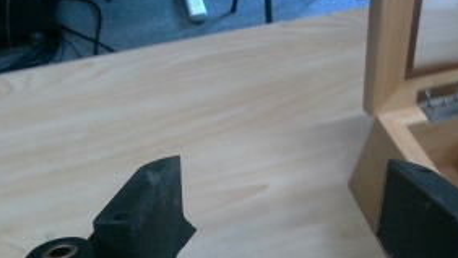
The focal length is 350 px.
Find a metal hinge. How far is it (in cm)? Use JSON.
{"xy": [447, 101], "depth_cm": 20.7}
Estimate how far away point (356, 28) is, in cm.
37.6
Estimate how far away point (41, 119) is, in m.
0.30
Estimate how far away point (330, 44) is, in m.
0.36
